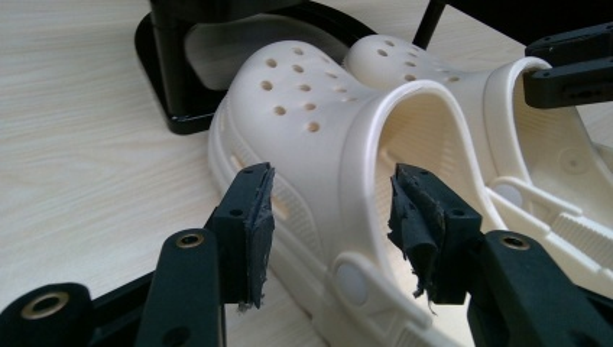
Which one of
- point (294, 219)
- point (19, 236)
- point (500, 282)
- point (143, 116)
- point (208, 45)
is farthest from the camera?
point (208, 45)

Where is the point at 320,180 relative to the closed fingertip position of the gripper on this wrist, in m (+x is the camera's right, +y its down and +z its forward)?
(-0.004, -0.004, 0.021)

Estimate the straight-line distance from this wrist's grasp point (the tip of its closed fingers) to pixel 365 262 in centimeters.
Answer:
2.9

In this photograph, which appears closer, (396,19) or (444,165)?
(444,165)

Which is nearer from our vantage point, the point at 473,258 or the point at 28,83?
the point at 473,258

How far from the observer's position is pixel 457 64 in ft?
1.28

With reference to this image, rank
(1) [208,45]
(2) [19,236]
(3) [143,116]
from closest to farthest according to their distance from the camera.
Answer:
(2) [19,236]
(3) [143,116]
(1) [208,45]

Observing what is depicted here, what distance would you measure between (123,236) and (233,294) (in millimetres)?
130

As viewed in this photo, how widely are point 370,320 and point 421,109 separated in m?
0.10

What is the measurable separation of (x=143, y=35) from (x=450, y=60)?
35.4cm

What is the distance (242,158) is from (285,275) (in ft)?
0.22

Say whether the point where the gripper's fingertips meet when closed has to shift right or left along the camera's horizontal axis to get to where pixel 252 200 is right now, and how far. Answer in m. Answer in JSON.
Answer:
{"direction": "left", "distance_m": 0.024}

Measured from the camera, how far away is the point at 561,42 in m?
0.19

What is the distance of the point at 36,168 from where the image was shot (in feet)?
0.65

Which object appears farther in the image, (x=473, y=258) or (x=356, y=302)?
(x=356, y=302)

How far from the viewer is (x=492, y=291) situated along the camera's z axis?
2.63 inches

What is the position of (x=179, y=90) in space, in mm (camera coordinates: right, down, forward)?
(-86, -57, 215)

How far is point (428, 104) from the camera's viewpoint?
0.492ft

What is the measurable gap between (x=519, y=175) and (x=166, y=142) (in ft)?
0.73

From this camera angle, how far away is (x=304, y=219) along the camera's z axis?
5.47 inches

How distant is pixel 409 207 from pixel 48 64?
0.32 meters

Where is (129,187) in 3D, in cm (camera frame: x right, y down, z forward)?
(-11.1, 0.9, 19.8)

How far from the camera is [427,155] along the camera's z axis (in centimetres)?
16.9

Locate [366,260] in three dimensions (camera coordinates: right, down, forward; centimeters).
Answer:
(2.3, 3.3, 11.7)

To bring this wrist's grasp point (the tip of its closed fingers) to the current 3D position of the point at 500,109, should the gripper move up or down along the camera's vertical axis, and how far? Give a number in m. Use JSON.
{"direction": "up", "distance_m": 0.039}

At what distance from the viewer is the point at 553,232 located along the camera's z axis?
0.466 ft

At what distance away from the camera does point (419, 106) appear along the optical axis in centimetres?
15.4
